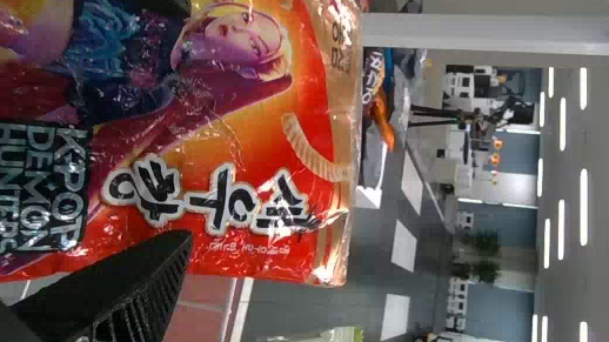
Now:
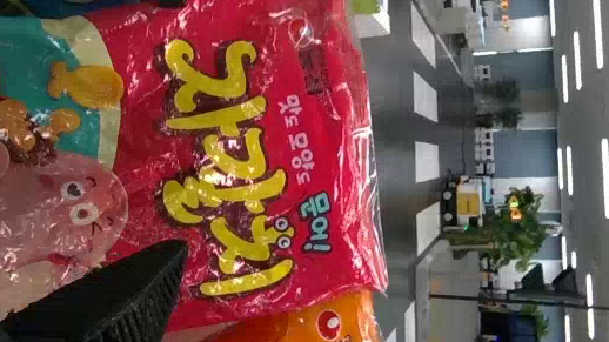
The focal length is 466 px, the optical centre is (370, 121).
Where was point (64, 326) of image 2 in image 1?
on the gripper
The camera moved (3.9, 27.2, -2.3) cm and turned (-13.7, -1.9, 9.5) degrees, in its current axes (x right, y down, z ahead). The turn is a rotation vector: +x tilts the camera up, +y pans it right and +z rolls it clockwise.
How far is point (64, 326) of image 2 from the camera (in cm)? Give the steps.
Match in image 1: it moves with the camera, so can't triangulate
Depth by eye ≈ 9.5 cm
